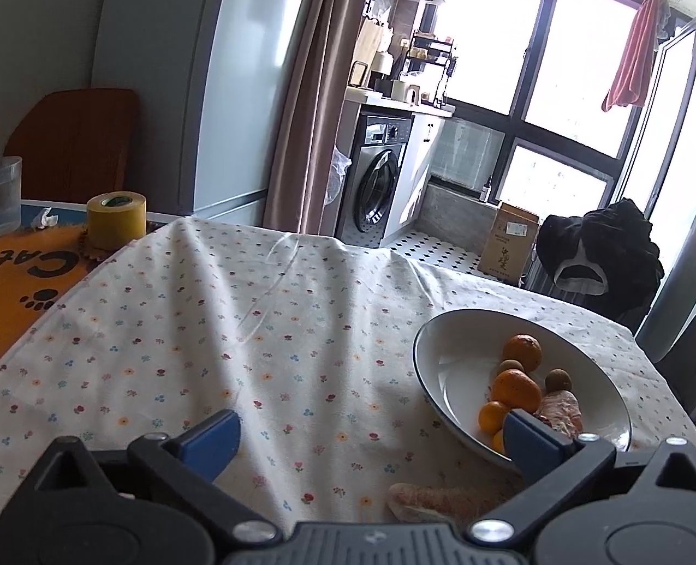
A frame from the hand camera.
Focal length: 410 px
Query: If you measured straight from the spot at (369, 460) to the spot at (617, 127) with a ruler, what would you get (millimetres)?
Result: Best guess: 2841 mm.
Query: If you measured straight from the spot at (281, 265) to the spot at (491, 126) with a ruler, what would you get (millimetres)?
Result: Best guess: 2575 mm.
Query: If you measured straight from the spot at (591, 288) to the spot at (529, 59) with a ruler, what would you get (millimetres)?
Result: Best guess: 1965 mm.
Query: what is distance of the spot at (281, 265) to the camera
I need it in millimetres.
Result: About 471 mm from the camera.
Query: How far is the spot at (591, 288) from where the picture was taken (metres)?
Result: Roughly 1.093 m.
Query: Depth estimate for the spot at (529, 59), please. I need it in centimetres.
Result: The depth is 223.7 cm.
